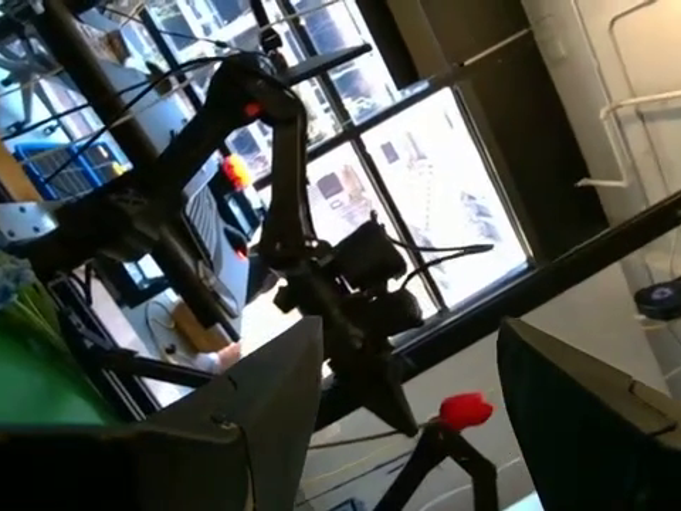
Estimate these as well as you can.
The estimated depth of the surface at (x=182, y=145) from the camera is 60 centimeters.
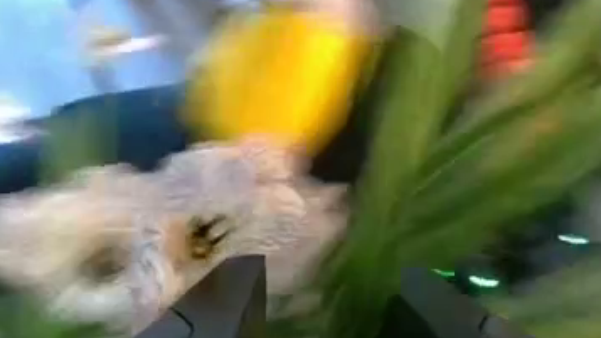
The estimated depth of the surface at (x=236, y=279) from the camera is 8 centimeters.
